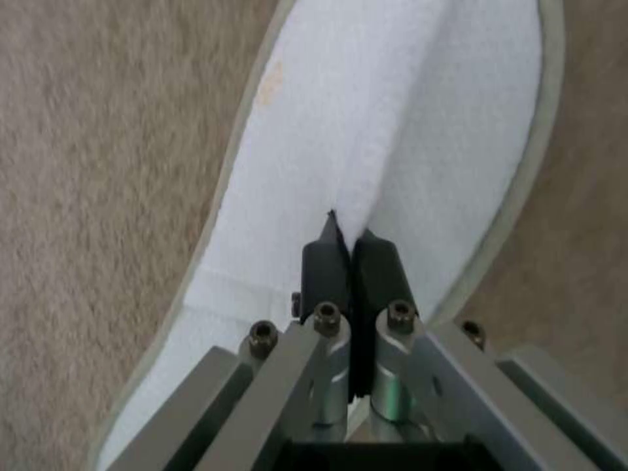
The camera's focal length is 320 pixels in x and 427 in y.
estimated depth of the slipper at (366, 144): 131 millimeters
proximity winner the surface at (472, 133) vs the surface at (58, 171): The surface at (472, 133)
the slipper at (366, 144) / the surface at (84, 257) distance: 190 millimeters
